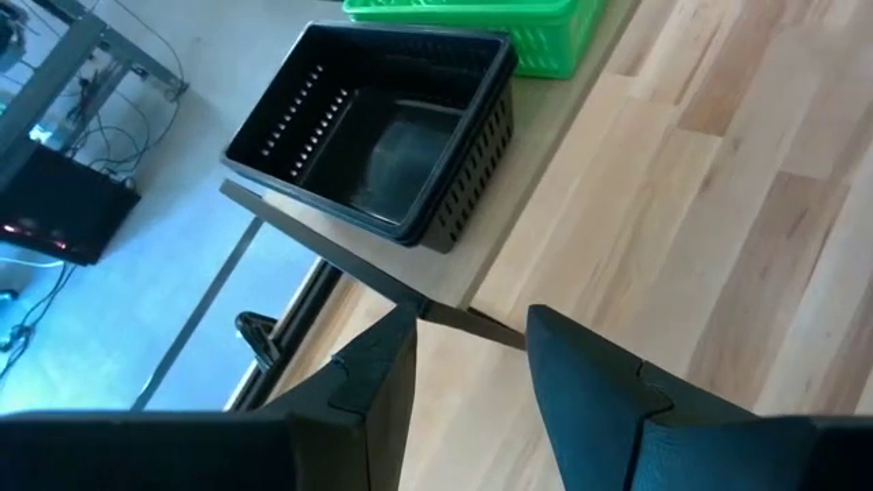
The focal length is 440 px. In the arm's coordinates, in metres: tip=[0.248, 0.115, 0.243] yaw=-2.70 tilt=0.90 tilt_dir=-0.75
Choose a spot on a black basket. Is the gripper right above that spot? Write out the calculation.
Black basket: pixel (374, 135)
Spot straight below the gripper: (605, 420)
Error right in the picture ≈ -0.104 m
Error up in the picture ≈ 0.174 m
Picture right, in the arm's axes = (cos(yaw), sin(yaw)) = (cos(-2.70), sin(-2.70)) = (-0.904, -0.427)
Picture up, in the arm's axes = (-sin(yaw), cos(yaw)) = (0.427, -0.904)
Move = error right × picture right + error up × picture up = -0.104 × (-0.904, -0.427) + 0.174 × (0.427, -0.904) = (0.168, -0.113) m
Goal = tip + move = (0.248, 0.115) + (0.168, -0.113) = (0.416, 0.002) m
Distance to move = √(0.168² + (-0.113)²) = 0.202 m
Lined up (within 0.02 m)? 0.202 ≥ 0.02, so no
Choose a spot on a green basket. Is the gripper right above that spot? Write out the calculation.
Green basket: pixel (550, 26)
Spot straight below the gripper: (605, 420)
Error right in the picture ≈ 0.024 m, ignoring height (the point only appears left of the landing spot because of the viewpoint)
Error up in the picture ≈ 0.169 m
Picture right, in the arm's axes = (cos(yaw), sin(yaw)) = (cos(-2.70), sin(-2.70)) = (-0.904, -0.427)
Picture up, in the arm's axes = (-sin(yaw), cos(yaw)) = (0.427, -0.904)
Move = error right × picture right + error up × picture up = 0.024 × (-0.904, -0.427) + 0.169 × (0.427, -0.904) = (0.050, -0.163) m
Goal = tip + move = (0.248, 0.115) + (0.050, -0.163) = (0.298, -0.048) m
Distance to move = √(0.050² + (-0.163)²) = 0.170 m
Lined up (within 0.02 m)? 0.170 ≥ 0.02, so no
